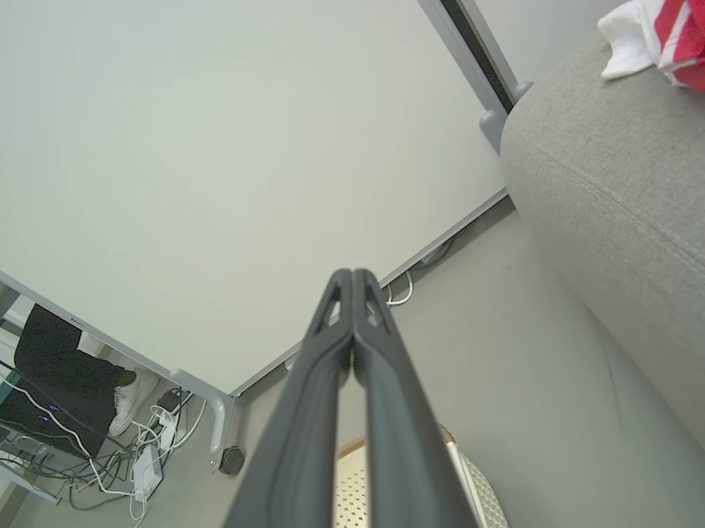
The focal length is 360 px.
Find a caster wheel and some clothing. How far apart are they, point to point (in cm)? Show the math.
Caster wheel: at (232, 457), depth ~ 88.7 cm
Clothing: at (53, 364), depth ~ 157.4 cm
Offset in the image plane ~ 105.4 cm
Depth offset = 157.4 - 88.7 = 68.7 cm
Straight-line distance = sqrt(offset in the image plane**2 + depth offset**2) = sqrt(105.4**2 + 68.7**2) = 125.8 cm
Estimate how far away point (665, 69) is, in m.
0.20
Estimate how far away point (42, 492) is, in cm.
161.5
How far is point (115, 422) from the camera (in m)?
1.66
